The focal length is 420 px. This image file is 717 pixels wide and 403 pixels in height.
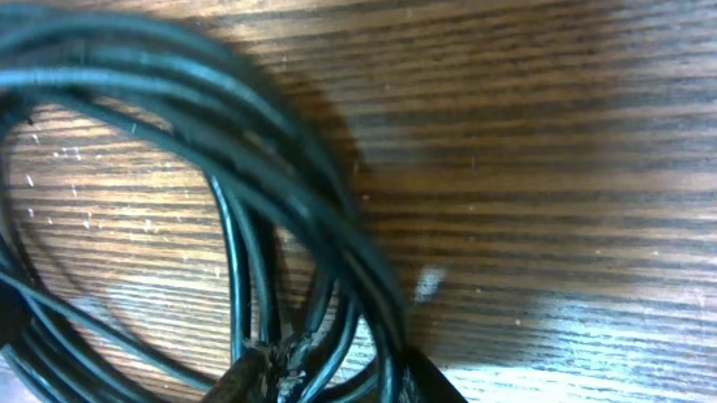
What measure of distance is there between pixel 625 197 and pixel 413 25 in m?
0.046

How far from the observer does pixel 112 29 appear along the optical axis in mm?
88

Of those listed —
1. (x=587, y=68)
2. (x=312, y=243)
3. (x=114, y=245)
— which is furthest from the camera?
(x=114, y=245)

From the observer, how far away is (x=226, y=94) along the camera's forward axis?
0.085m

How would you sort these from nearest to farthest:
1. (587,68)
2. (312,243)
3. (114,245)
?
1. (587,68)
2. (312,243)
3. (114,245)

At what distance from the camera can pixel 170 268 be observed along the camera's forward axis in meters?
0.110

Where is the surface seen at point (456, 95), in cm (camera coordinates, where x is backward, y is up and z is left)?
(-7.4, 1.8, -1.7)

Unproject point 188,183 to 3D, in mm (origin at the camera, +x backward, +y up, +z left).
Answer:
(-98, 4, 40)

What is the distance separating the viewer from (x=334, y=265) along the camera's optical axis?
0.090 metres

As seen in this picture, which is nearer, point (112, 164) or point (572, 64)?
point (572, 64)

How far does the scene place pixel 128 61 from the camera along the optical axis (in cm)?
8.8

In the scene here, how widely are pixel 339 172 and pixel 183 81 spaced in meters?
0.038

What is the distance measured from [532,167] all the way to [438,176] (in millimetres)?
16

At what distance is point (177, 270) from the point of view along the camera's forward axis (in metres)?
0.110

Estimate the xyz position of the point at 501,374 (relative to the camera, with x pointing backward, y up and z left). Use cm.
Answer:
(-9.4, -3.8, -3.2)

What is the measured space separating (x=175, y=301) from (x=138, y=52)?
0.066 meters

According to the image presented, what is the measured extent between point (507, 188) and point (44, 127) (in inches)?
4.39

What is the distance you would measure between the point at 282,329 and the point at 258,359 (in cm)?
2.3

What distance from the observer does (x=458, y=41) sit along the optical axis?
71 mm

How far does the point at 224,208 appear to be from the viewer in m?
0.095

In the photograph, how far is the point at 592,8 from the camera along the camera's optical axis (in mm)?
65

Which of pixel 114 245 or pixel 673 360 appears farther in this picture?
pixel 114 245

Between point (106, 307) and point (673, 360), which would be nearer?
point (673, 360)
